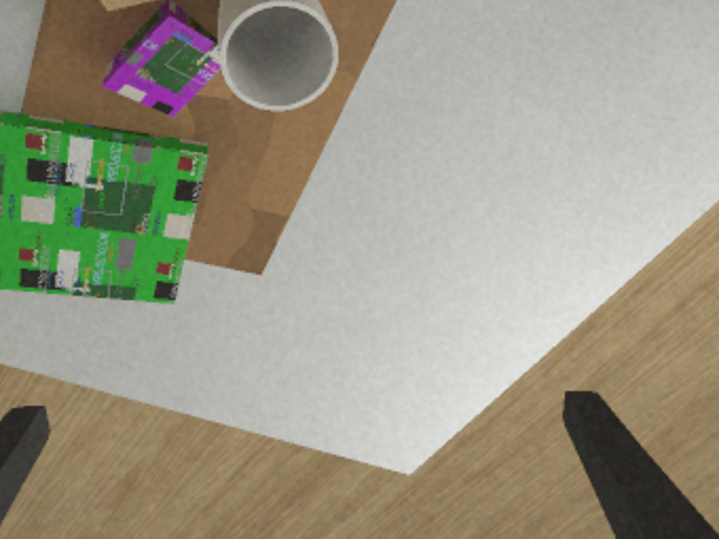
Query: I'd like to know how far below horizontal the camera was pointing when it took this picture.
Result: approximately 46°
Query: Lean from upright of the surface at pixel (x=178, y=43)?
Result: approximately 64°
